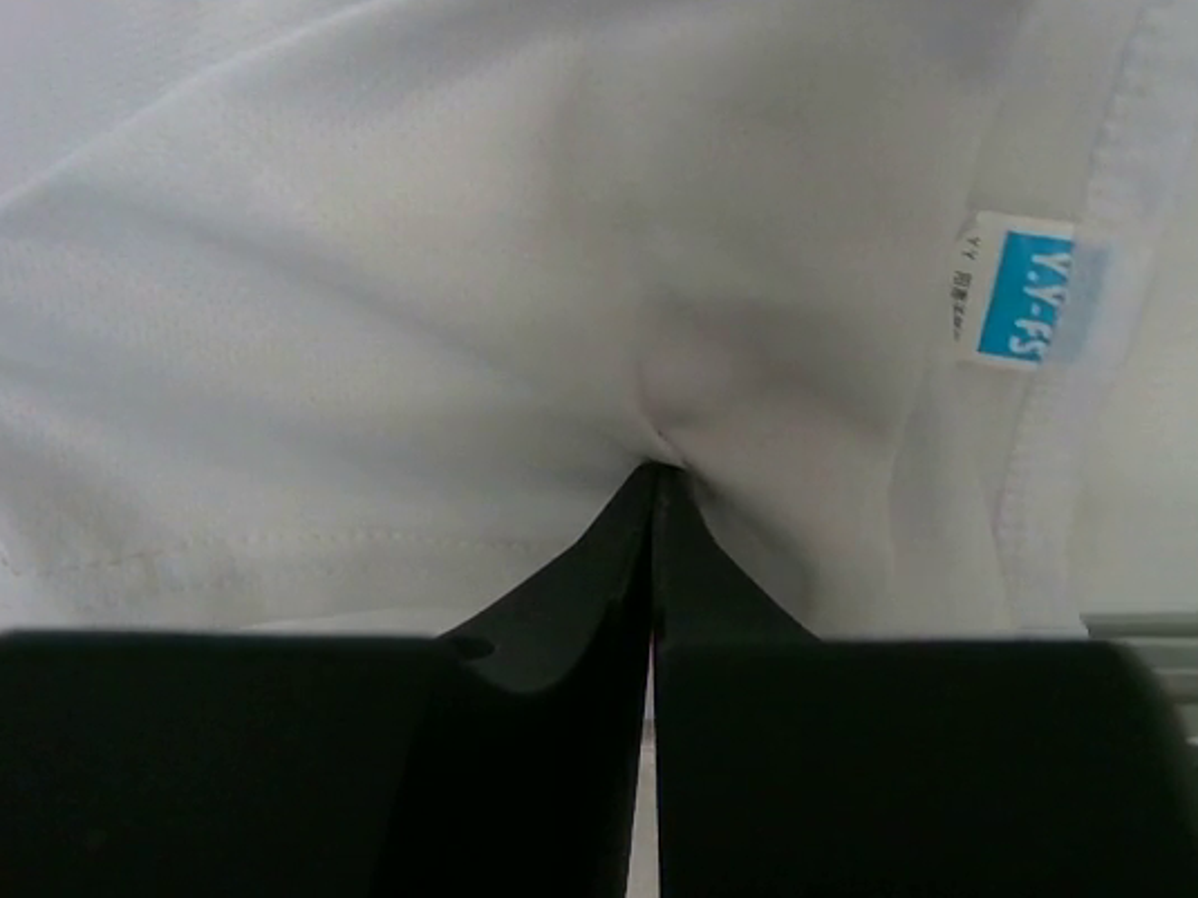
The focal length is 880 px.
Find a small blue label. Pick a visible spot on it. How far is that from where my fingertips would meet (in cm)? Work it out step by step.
Where the fingertips would meet: at (657, 490), depth ≈ 14.9 cm
Small blue label: at (1035, 265), depth ≈ 13.3 cm
Ahead = object depth − fingertip depth = 13.3 − 14.9 = -1.6 cm
Right of the fingertips ≈ 5.8 cm
Down from the fingertips ≈ -3.6 cm
Straight-line distance = √(ahead² + right² + down²) = √((-1.6)² + 5.8² + (-3.6)²) = 7.0 cm
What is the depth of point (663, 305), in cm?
13.4
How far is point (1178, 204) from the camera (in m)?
0.13
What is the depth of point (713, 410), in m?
0.14
